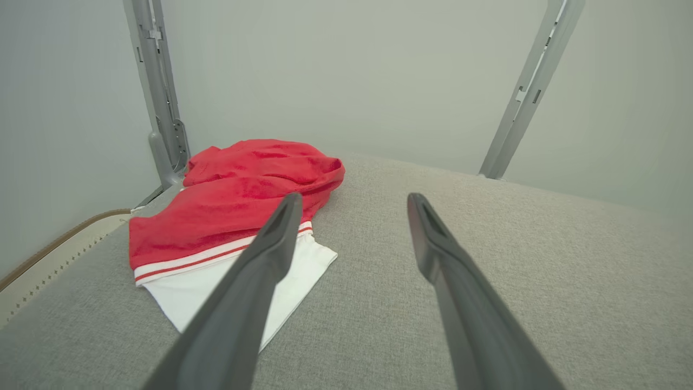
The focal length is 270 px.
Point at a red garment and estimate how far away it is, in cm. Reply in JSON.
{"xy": [241, 176], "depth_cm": 32.3}
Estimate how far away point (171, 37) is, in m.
0.736
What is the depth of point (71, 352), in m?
0.182
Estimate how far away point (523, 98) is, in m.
0.688
